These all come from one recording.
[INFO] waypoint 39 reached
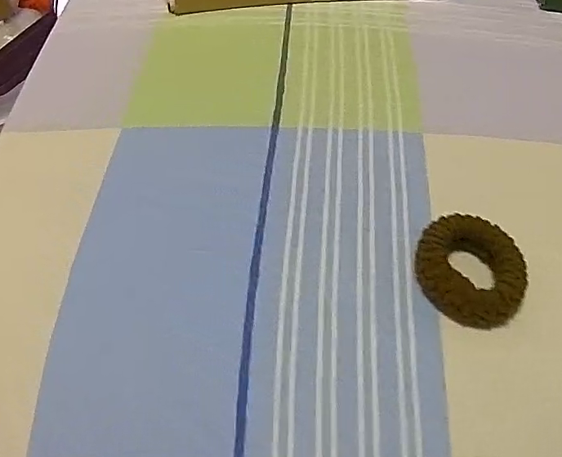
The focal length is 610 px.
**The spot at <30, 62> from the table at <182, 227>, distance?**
A straight line from the spot at <30, 62> to the table at <182, 227> would be 26.6 inches long.

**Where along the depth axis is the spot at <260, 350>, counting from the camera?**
The z-distance from the camera to the spot at <260, 350> is 8.6 inches.

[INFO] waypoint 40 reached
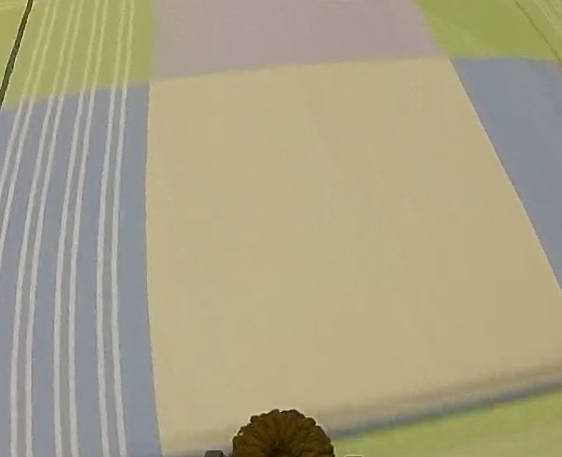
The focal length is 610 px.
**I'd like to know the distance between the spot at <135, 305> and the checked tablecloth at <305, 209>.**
Taking depth into account, the spot at <135, 305> and the checked tablecloth at <305, 209> are 2.8 inches apart.

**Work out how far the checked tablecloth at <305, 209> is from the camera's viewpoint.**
Measured from the camera, the checked tablecloth at <305, 209> is 8.9 inches away.

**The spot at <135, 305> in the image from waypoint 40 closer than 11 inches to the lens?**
yes

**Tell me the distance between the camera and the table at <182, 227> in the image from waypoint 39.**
The z-distance from the camera to the table at <182, 227> in the image from waypoint 39 is 10.1 inches.

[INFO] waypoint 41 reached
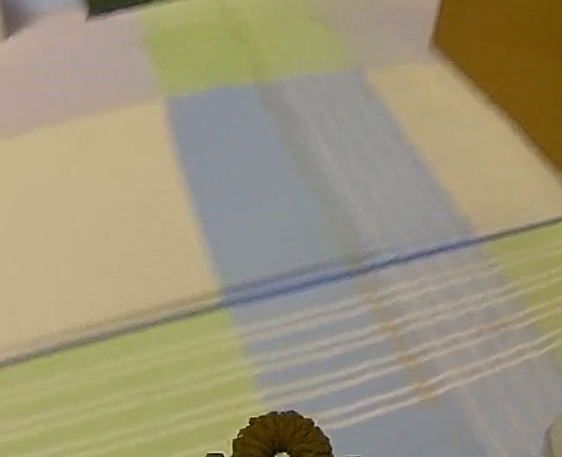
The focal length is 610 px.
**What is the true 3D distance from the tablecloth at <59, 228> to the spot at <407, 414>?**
The spot at <407, 414> lies at a distance from the tablecloth at <59, 228> of about 8.2 inches.

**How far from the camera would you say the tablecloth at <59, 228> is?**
The z-distance from the camera to the tablecloth at <59, 228> is 12.6 inches.

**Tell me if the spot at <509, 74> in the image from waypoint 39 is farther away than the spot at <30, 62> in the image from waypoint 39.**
no

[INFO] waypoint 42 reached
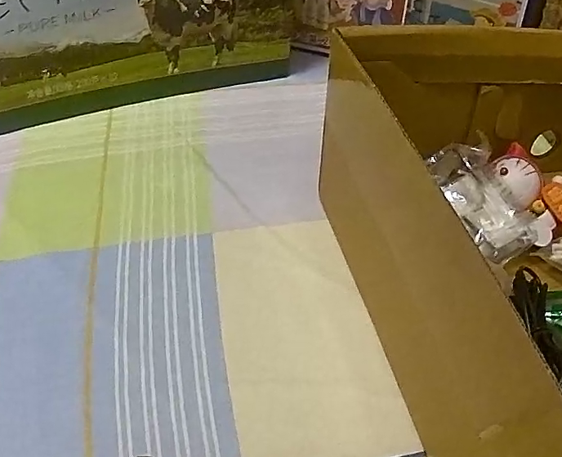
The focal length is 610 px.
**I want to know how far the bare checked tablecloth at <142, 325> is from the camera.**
The camera sees the bare checked tablecloth at <142, 325> at a depth of 13.4 inches.

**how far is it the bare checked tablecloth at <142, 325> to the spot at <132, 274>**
The distance of the bare checked tablecloth at <142, 325> from the spot at <132, 274> is about 1.6 inches.

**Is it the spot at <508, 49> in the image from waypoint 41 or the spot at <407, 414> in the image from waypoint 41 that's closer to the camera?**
Of the spot at <508, 49> in the image from waypoint 41 and the spot at <407, 414> in the image from waypoint 41, the lower depth value goes to the spot at <407, 414> in the image from waypoint 41.

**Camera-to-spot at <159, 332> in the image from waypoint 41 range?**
From where the picture was taken, the spot at <159, 332> in the image from waypoint 41 is about 11.0 inches away.

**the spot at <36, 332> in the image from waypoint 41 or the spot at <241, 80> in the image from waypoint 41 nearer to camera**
Measured from the camera, the closer of the spot at <36, 332> in the image from waypoint 41 and the spot at <241, 80> in the image from waypoint 41 is the spot at <36, 332> in the image from waypoint 41.

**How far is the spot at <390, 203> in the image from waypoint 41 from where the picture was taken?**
From where the picture was taken, the spot at <390, 203> in the image from waypoint 41 is about 13.7 inches away.

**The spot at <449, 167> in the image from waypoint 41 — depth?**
From the lens, the spot at <449, 167> in the image from waypoint 41 is about 14.8 inches away.

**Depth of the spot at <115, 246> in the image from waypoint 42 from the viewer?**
Relative to the camera, the spot at <115, 246> in the image from waypoint 42 sits at a depth of 15.1 inches.

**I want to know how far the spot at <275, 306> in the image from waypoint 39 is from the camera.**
Relative to the camera, the spot at <275, 306> in the image from waypoint 39 sits at a depth of 9.1 inches.

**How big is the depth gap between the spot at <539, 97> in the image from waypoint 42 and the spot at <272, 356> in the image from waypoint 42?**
From the viewpoint, the spot at <539, 97> in the image from waypoint 42 is farther than the spot at <272, 356> in the image from waypoint 42 by approximately 2.7 inches.

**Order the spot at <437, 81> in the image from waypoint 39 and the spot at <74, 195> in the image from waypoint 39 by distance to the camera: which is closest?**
Comparing the spot at <437, 81> in the image from waypoint 39 with the spot at <74, 195> in the image from waypoint 39, the nearer to the camera is the spot at <74, 195> in the image from waypoint 39.

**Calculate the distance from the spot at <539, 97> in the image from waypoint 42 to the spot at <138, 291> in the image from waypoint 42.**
A string stretched from the spot at <539, 97> in the image from waypoint 42 to the spot at <138, 291> in the image from waypoint 42 would measure 11.8 inches.

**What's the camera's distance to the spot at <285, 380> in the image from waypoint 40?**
The camera sees the spot at <285, 380> in the image from waypoint 40 at a depth of 7.2 inches.

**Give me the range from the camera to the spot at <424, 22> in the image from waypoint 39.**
The spot at <424, 22> in the image from waypoint 39 sits 14.3 inches from the camera.

